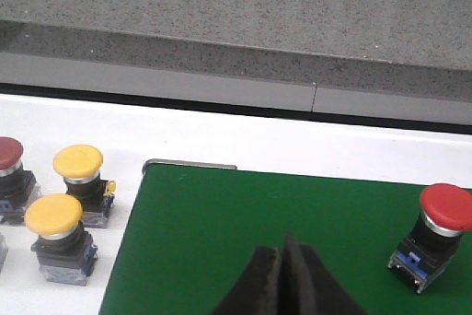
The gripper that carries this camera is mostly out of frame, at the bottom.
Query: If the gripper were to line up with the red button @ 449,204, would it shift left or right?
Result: right
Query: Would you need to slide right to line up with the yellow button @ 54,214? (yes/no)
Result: No.
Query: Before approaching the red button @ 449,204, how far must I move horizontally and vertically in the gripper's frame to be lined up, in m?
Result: right: 0.112, down: 0.052
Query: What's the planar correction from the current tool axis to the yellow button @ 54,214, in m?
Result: left: 0.161, down: 0.072
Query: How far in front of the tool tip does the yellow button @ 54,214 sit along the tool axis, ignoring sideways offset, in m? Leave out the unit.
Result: 0.205
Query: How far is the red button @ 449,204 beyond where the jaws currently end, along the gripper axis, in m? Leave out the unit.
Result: 0.172
